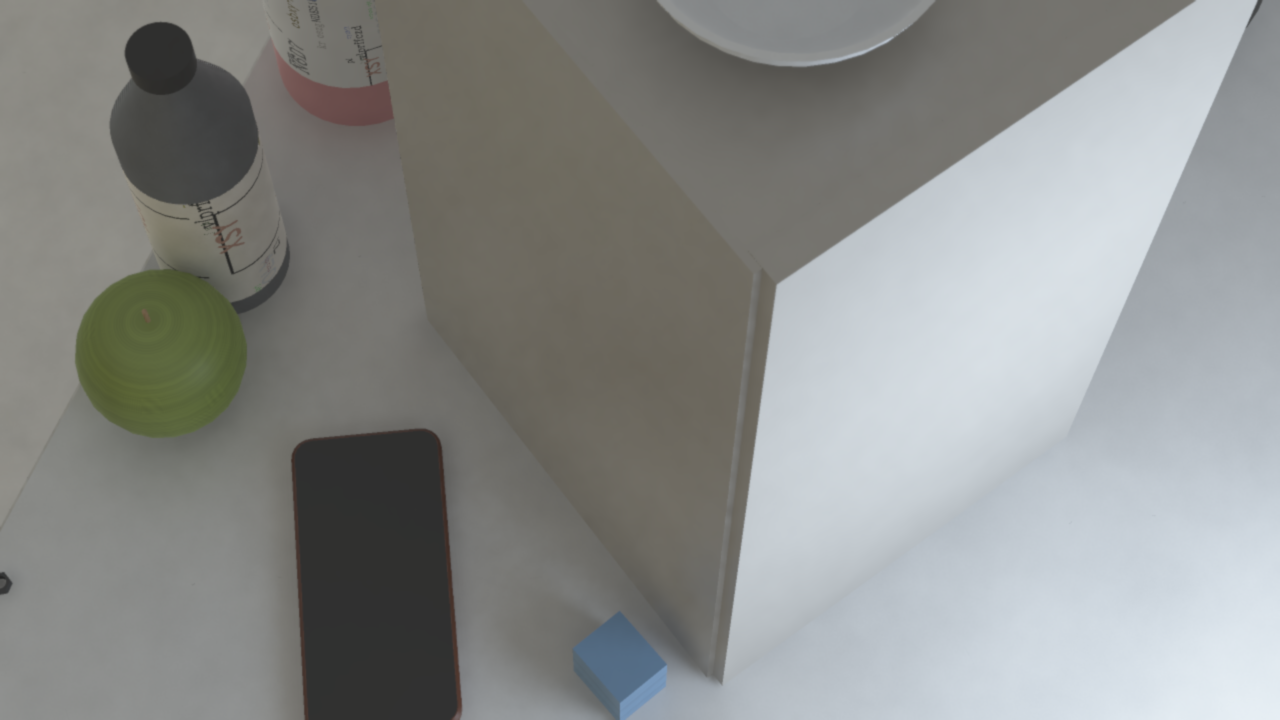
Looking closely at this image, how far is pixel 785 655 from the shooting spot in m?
1.192

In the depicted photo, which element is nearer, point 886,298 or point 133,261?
point 886,298

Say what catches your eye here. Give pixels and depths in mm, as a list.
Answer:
- block [619, 667]: 1152 mm

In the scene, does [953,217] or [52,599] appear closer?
[953,217]

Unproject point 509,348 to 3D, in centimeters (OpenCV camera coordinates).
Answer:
(-6.0, -0.5, 114.2)

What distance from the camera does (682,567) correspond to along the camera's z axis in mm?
1099

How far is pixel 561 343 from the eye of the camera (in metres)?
1.051

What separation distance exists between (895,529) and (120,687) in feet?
1.241

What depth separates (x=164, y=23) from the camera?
109.6 cm

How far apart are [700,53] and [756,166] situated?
46 mm

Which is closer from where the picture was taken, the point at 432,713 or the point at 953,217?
the point at 953,217

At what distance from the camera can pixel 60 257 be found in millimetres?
1950

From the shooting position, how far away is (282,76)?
1.310m

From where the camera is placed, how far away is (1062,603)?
1205 mm

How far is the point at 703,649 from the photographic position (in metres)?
1.158

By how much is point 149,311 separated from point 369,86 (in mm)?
179

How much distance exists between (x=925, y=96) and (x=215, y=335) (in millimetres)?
486

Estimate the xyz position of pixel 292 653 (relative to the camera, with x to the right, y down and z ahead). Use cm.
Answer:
(-16.8, 14.2, 119.1)
